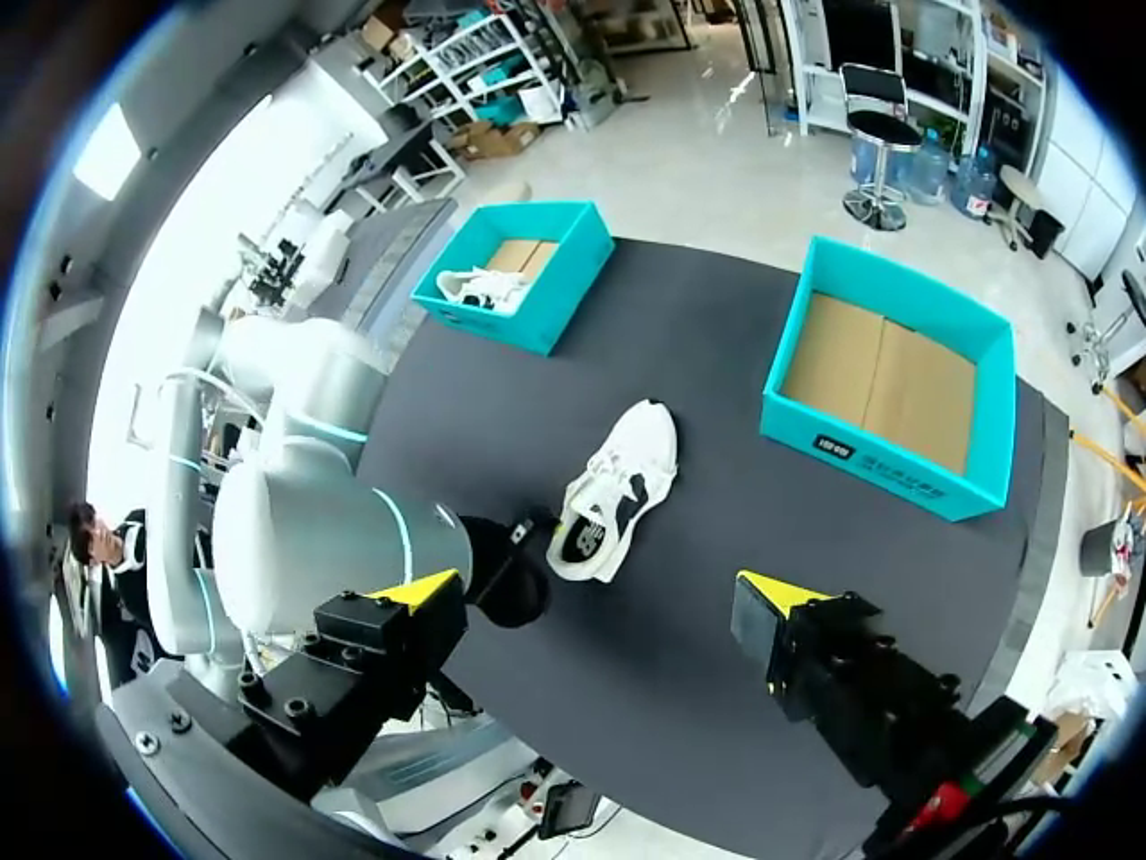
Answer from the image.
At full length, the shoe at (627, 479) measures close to 0.282 m.
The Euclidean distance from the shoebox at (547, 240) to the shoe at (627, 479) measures 0.662 m.
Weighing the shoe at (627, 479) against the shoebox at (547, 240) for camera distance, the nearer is the shoe.
